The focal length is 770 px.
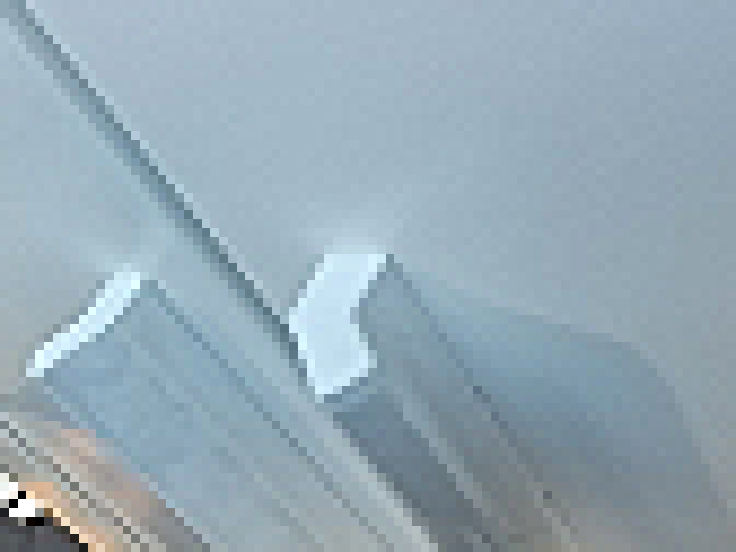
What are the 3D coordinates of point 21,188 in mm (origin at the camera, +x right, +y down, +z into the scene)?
(-78, -20, 164)

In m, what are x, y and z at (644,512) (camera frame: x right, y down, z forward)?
(0.051, 0.045, 0.150)

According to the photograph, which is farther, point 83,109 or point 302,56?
point 83,109

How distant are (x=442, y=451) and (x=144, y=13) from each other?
8.1cm

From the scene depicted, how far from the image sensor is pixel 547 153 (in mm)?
98

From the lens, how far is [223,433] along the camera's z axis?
0.595 ft

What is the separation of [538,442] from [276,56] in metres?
0.087

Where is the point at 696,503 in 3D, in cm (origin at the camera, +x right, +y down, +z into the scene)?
(5.6, 4.0, 14.1)

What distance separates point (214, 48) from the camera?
108 millimetres

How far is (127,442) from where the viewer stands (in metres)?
0.171

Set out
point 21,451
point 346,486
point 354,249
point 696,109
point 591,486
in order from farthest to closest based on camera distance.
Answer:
1. point 21,451
2. point 346,486
3. point 591,486
4. point 354,249
5. point 696,109

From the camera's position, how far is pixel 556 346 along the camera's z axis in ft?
0.409

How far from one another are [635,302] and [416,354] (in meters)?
0.035

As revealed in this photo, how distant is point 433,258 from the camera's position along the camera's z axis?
0.396 ft

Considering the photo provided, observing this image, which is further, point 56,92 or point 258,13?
point 56,92

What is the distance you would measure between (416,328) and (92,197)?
73 millimetres

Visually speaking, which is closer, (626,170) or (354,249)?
(626,170)

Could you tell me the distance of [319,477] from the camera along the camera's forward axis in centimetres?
19.7

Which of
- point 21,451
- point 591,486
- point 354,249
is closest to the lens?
point 354,249

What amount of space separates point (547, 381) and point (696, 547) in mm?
50

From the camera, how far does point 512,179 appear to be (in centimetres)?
10.3

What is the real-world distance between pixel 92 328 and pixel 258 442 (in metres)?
0.051

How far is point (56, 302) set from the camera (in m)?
0.210
